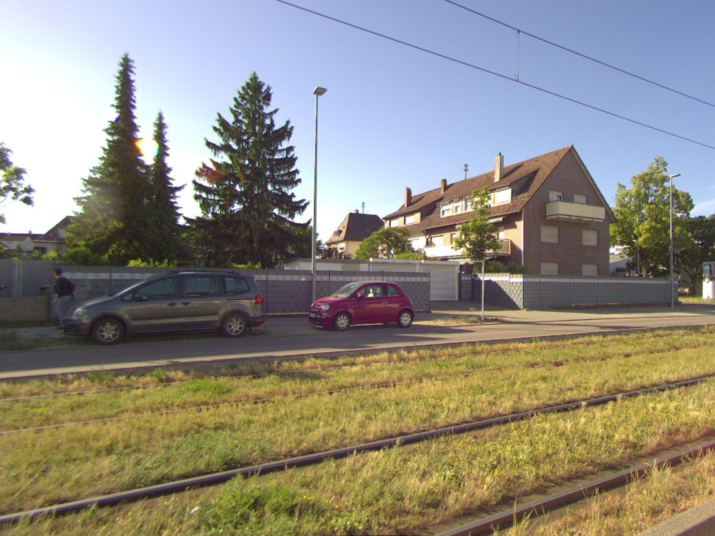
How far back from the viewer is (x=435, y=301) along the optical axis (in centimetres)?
2317

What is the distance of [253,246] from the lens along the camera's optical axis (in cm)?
3509

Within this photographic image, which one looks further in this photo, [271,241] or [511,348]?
[271,241]

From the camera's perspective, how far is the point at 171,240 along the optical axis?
2640 centimetres

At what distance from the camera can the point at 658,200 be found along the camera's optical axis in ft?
144

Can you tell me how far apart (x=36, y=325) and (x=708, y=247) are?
190ft

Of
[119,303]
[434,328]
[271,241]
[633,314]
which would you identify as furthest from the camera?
[271,241]

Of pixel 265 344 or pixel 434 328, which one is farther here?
pixel 434 328

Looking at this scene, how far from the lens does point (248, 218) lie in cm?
3429

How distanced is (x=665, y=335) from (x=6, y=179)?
1659 centimetres

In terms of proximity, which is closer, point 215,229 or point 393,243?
point 215,229

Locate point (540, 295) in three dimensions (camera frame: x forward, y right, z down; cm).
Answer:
(2387, 1015, 147)

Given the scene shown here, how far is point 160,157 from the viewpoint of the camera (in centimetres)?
2672

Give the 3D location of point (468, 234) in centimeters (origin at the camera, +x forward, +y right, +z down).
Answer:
(1656, 424, -122)

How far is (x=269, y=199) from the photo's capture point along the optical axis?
4025 centimetres

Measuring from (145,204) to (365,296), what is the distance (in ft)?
57.2

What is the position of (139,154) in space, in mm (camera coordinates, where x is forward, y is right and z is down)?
(25845, -12421, -6233)

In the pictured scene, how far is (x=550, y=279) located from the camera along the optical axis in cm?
2440

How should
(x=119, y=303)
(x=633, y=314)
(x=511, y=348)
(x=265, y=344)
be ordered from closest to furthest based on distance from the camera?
(x=511, y=348)
(x=265, y=344)
(x=119, y=303)
(x=633, y=314)

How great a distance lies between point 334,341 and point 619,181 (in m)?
48.7

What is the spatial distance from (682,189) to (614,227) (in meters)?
7.23

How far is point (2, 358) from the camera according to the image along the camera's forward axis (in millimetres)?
8223

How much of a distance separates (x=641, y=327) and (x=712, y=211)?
47206 millimetres
